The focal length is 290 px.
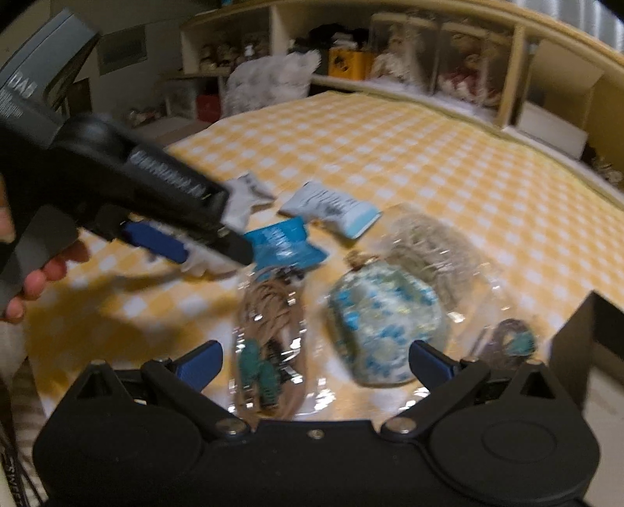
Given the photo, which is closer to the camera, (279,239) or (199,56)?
(279,239)

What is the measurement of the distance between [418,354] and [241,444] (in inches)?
3.46

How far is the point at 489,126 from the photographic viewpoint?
1.560 ft

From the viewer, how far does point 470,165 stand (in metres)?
0.386

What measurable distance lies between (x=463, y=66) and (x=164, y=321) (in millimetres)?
778

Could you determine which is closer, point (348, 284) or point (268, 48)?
point (348, 284)

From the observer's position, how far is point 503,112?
439mm

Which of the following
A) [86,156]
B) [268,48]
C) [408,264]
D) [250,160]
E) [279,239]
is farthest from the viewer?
[268,48]

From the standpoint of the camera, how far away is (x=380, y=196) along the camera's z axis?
324 millimetres

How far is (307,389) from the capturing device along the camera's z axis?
0.605ft

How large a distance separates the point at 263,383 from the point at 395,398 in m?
0.089

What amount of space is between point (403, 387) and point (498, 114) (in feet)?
1.902

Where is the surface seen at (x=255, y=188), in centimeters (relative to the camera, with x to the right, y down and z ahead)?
(-6.9, -9.1, 30.6)

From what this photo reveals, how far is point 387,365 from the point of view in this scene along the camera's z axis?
176 mm

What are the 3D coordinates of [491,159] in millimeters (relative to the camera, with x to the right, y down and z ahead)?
(295, -190, 404)

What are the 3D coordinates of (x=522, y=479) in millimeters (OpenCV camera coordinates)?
(37, 38, 32)

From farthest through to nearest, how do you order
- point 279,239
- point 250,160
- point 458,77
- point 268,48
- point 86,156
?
point 268,48, point 458,77, point 250,160, point 279,239, point 86,156

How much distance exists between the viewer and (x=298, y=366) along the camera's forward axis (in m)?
0.185

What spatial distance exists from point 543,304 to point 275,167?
0.357m

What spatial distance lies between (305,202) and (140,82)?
2131 millimetres

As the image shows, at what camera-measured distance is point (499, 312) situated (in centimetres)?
22.5

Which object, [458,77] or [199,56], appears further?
[199,56]

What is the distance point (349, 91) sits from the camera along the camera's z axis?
2.173ft
